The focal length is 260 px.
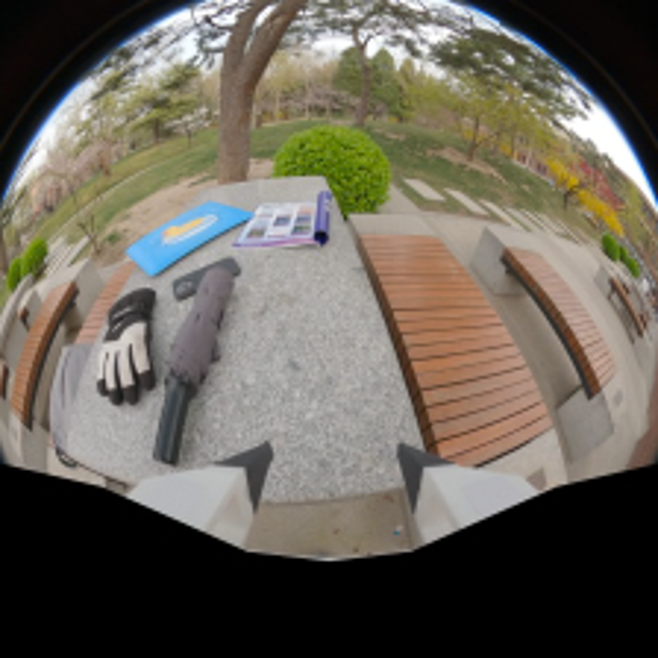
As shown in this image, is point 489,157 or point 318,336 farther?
point 489,157

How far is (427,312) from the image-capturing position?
3.098 ft

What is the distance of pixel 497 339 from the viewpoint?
0.862 m

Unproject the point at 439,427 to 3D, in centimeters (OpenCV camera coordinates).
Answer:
(30.9, 27.2, 64.0)

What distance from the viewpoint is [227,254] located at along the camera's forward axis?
54.3cm

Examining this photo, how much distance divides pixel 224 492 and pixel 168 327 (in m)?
0.408

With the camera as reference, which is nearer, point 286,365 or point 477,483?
point 477,483

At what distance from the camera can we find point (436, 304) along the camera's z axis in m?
0.982

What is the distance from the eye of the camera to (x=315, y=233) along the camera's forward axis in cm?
58.7

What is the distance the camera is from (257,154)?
11.450 feet

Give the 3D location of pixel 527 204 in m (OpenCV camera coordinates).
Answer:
(4.240, -2.717, 3.668)

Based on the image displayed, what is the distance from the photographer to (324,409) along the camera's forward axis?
1.022 feet

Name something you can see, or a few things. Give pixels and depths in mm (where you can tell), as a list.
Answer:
- tree trunk [239, 104]
- folded grey umbrella [195, 345]: 313 mm
- round bush [339, 163]: 1619 mm
- grey stone table [301, 374]: 345 mm
- blue booklet [189, 236]: 568 mm
- open magazine [289, 224]: 626 mm

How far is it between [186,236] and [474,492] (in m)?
0.724

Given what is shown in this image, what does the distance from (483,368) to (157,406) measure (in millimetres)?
913

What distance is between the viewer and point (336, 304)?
0.440 meters

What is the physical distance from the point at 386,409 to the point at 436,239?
54.00 inches

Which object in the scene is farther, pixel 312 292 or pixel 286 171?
pixel 286 171
